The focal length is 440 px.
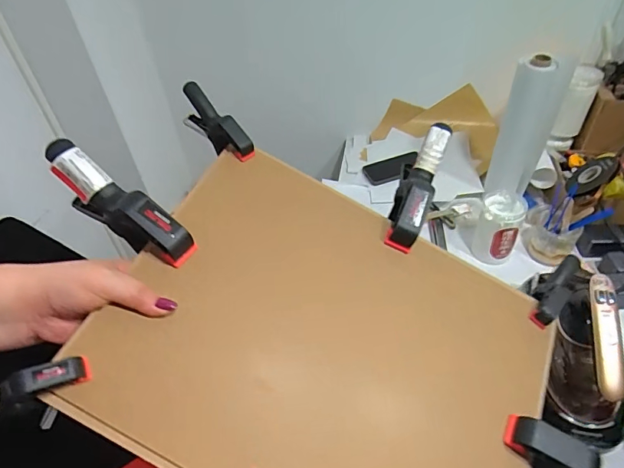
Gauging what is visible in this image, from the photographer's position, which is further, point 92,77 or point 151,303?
point 92,77

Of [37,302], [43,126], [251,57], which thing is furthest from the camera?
[43,126]

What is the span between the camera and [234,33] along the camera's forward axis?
0.785m

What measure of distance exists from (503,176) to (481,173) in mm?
108

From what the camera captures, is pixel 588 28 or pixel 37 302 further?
pixel 588 28

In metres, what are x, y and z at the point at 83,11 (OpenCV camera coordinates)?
(-0.529, -0.515, 1.011)

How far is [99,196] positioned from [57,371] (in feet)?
0.534

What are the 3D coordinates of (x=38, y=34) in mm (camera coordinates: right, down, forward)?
(-678, -496, 1085)

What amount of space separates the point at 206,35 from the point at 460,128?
0.697 metres

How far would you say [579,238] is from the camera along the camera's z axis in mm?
883

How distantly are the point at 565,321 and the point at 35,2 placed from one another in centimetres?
128.6

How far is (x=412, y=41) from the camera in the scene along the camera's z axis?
3.067 feet

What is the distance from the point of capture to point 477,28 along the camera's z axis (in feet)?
3.129

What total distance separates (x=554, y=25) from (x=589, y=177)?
0.381m

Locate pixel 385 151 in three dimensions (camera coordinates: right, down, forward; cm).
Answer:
(19.9, -22.5, 119.1)

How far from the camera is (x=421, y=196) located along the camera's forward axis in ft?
1.517

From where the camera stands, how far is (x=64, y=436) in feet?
3.420

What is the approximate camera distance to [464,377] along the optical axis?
1.476 ft

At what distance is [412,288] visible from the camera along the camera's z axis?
0.476m

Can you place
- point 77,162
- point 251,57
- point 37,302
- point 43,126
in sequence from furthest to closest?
point 43,126
point 251,57
point 77,162
point 37,302

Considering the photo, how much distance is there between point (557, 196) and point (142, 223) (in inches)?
33.04

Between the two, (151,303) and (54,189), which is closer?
(151,303)

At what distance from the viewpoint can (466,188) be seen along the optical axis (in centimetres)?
102.7
